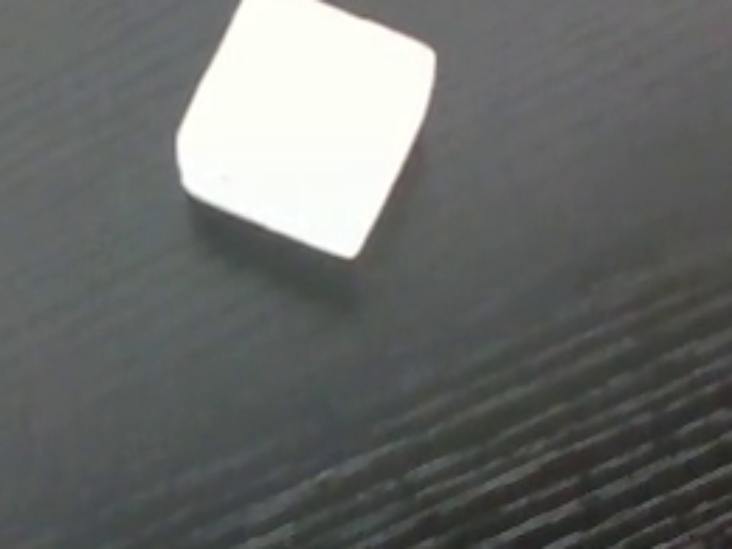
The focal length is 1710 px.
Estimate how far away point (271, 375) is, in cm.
31.8
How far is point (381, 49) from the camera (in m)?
0.312
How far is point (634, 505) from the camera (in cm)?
30.1
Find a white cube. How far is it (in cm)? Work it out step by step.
Position in the image: (308, 119)
Endpoints: (253, 223), (353, 15)
Span in the image = √((353 - 253)² + (223 - 15)²) = 231 px
Real span ≈ 4.2 cm
Distance from the camera = focal length × real span / span in the image = 1710 × 4.2 / 231 = 31.1 cm
